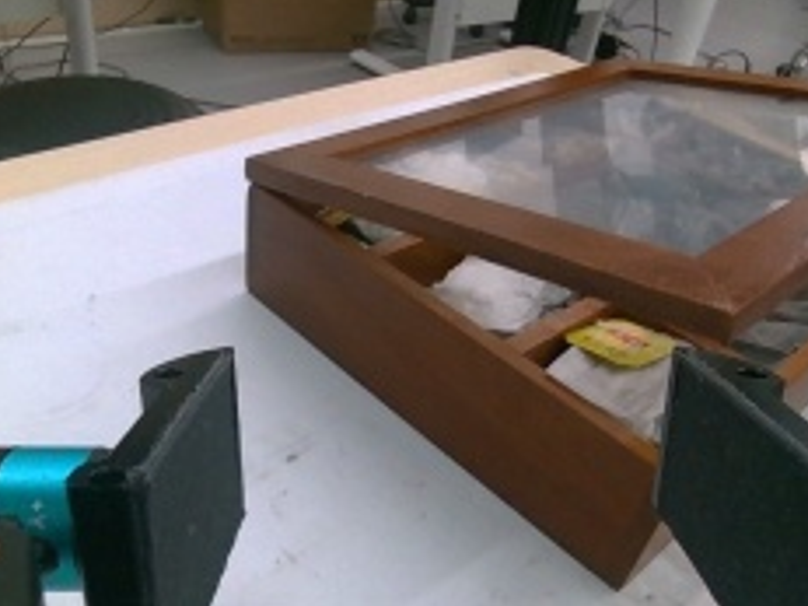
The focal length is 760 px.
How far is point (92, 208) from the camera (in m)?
0.364
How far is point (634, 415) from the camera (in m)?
0.220
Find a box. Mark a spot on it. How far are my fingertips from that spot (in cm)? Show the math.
Where the fingertips would meet: at (452, 409), depth ~ 11.2 cm
Box: at (264, 12), depth ~ 238.3 cm
Forward = object depth - fingertip depth = 238.3 - 11.2 = 227.1 cm
Right of the fingertips ~ -39.1 cm
Down from the fingertips ~ -121.0 cm
Straight-line distance = sqrt(forward**2 + right**2 + down**2) = sqrt(227.1**2 + (-39.1)**2 + (-121.0)**2) = 260.3 cm
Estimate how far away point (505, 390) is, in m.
0.233
